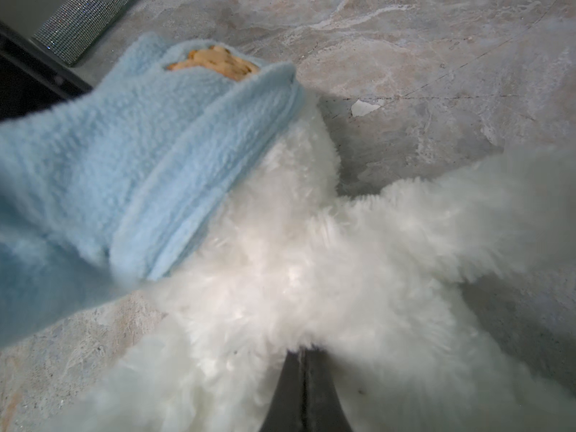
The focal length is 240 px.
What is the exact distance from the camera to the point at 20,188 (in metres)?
0.069

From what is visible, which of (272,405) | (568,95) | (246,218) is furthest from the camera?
(568,95)

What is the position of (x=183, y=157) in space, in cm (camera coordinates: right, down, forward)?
(-3.0, -1.6, 7.3)

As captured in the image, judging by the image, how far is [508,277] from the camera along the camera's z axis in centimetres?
12.2

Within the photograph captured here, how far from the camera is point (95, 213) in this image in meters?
0.073

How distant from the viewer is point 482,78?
0.540 ft

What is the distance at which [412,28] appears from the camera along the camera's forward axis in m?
0.196

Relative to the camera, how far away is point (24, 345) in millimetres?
186

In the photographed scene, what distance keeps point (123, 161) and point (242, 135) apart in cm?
3.5

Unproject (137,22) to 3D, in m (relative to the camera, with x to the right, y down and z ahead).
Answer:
(-0.182, -0.220, 0.305)

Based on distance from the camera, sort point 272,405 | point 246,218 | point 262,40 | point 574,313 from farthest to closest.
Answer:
point 262,40 → point 574,313 → point 246,218 → point 272,405

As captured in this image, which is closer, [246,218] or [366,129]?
[246,218]

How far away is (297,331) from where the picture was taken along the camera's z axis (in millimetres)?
87

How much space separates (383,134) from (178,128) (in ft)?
0.462

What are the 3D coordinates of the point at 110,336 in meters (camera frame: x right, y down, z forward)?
(-0.117, 0.075, 0.171)

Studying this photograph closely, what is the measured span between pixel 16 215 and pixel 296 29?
0.246 meters

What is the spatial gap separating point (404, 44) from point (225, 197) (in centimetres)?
20.5

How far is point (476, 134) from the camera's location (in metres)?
0.152

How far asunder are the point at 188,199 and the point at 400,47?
0.694 feet

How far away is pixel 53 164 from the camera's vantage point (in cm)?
7.1

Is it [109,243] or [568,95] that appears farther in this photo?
[568,95]

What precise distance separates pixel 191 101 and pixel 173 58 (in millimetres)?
30

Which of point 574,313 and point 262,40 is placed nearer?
point 574,313
